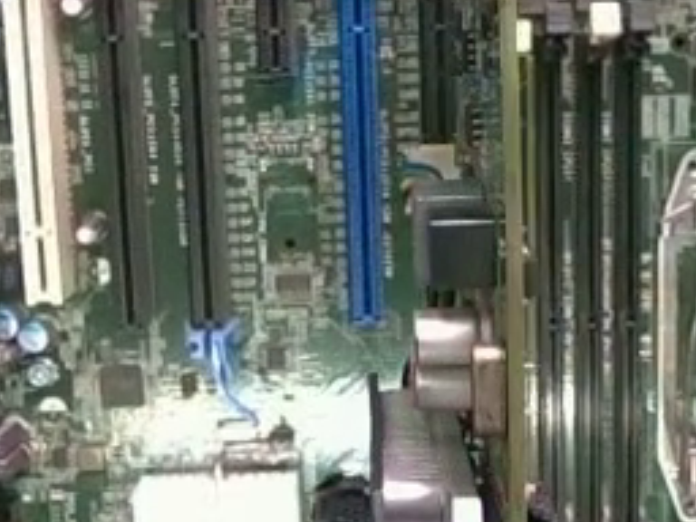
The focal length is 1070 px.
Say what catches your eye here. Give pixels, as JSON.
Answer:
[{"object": "gpu", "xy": [504, 343]}]

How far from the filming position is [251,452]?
11.59 inches

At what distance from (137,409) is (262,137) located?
8.1 centimetres

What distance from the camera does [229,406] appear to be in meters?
0.292

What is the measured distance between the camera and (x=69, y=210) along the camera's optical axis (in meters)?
0.279

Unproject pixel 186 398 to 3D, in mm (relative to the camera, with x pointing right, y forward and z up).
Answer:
(-43, 292, -37)

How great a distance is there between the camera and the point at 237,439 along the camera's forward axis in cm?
29.4

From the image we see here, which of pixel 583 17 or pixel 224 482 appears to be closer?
pixel 583 17

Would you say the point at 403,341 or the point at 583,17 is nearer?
the point at 583,17

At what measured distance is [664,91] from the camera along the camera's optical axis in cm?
27.3

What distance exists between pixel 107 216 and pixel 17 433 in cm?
6.4

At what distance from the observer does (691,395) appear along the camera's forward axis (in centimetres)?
28.8

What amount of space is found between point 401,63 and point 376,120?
0.052 ft

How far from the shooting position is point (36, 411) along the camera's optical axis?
294 millimetres

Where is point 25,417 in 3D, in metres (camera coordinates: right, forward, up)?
(-0.087, 0.295, -0.042)

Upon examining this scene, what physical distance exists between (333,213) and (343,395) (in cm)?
4.9

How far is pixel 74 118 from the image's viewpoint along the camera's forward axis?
27.7 cm
